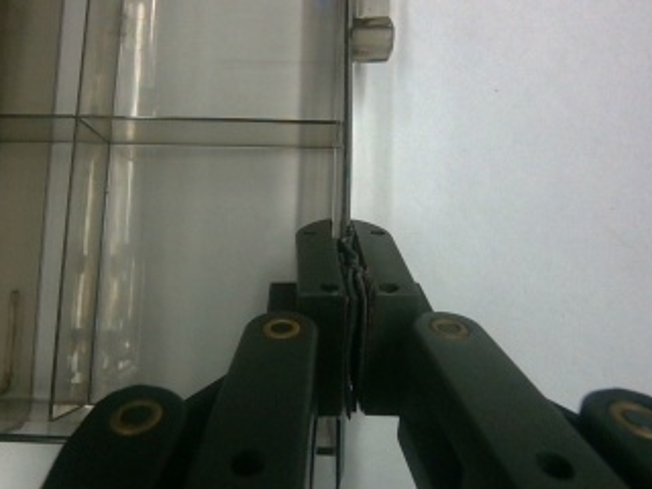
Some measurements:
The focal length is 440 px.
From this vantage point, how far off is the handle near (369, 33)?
Roughly 0.108 m.
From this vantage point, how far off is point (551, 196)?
Roughly 0.121 m.
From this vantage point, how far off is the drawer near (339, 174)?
Roughly 0.120 m.
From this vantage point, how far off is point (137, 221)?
Roughly 0.119 m.
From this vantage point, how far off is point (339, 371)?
Roughly 0.076 m.
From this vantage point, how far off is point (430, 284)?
Roughly 0.118 m.
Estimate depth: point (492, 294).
Roughly 0.118 m.
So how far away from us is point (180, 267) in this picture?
Roughly 0.118 m.
